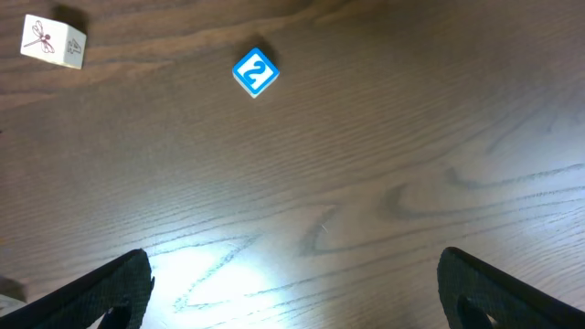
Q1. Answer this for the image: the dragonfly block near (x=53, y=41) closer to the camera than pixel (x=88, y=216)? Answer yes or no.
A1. Yes

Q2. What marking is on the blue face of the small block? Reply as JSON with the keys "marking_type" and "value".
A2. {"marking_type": "number", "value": "2"}

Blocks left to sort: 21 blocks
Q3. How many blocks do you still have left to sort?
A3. You have 21 blocks left to sort.

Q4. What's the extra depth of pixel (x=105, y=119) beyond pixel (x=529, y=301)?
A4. About 20.7 cm

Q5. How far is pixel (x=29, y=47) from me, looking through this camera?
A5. About 22.8 cm

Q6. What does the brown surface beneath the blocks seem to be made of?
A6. The surface seems to be made of wood, with visible grain.

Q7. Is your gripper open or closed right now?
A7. It is open.

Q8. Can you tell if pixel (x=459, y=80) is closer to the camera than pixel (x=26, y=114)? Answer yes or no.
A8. No

